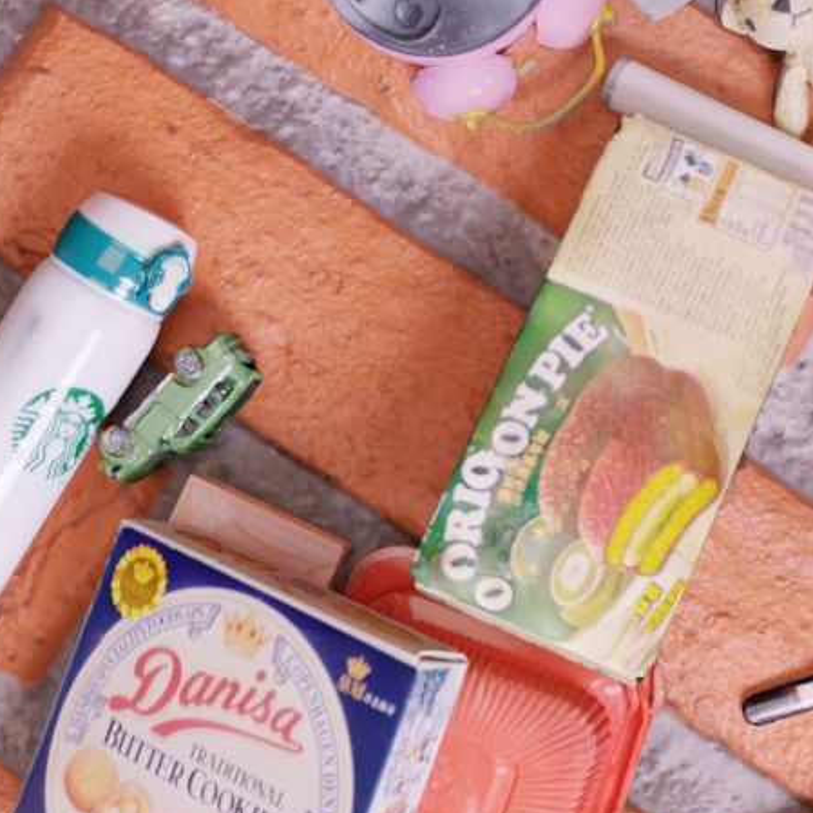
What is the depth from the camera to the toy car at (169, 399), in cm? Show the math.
Edge pixels: (241, 339), (106, 474)
Real size across the line of sight ≈ 9.2 cm
Size in pixels = √((241 - 106)² + (474 - 339)²) = 191 px
Focal length ≈ 1660 px
Depth = focal length × real size / size in pixels = 1660 × 9.2 / 191 = 80.0 cm
